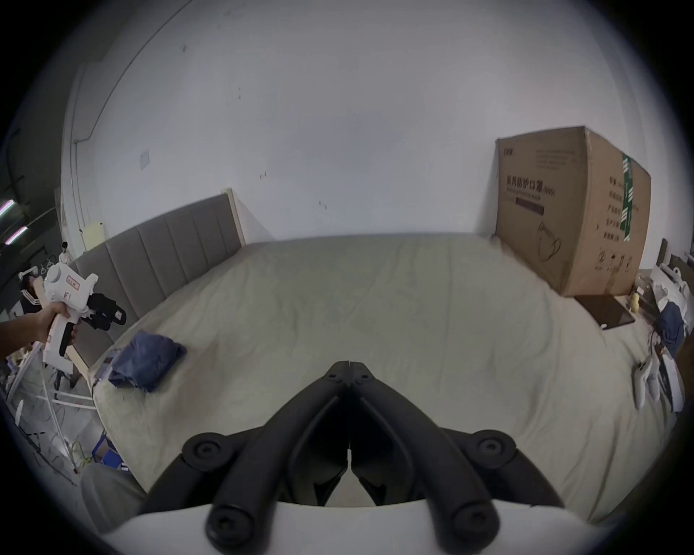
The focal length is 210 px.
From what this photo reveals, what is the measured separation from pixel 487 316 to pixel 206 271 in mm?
1191

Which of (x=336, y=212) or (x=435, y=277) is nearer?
(x=435, y=277)

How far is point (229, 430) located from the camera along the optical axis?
0.230m

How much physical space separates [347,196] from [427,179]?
40.8 centimetres

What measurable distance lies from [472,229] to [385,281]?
0.701 meters

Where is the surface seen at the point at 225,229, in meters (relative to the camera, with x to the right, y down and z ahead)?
(-0.716, -0.283, 1.059)

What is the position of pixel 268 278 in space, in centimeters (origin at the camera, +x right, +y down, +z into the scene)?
(-28.3, 0.3, 70.5)

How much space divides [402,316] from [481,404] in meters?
0.252

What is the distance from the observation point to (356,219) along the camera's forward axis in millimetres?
1045

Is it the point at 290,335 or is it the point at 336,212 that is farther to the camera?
the point at 336,212

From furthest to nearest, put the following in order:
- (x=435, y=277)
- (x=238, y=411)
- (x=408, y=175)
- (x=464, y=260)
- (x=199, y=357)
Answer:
(x=408, y=175)
(x=464, y=260)
(x=435, y=277)
(x=199, y=357)
(x=238, y=411)

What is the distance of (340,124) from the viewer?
0.818m

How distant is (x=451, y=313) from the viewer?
16.68 inches

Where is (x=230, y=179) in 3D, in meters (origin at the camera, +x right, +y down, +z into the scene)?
(-0.727, -0.616, 1.059)

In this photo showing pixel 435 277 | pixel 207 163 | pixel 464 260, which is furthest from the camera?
pixel 207 163

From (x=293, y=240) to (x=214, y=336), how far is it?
76.4 cm

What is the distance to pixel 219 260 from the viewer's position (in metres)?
1.017

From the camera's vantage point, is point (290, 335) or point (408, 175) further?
point (408, 175)

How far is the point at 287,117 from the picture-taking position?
834 millimetres

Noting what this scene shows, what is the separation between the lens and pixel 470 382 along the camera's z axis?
268 millimetres

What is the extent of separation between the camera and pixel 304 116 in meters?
0.820

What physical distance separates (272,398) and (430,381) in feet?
0.855

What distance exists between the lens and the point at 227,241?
1.075 m
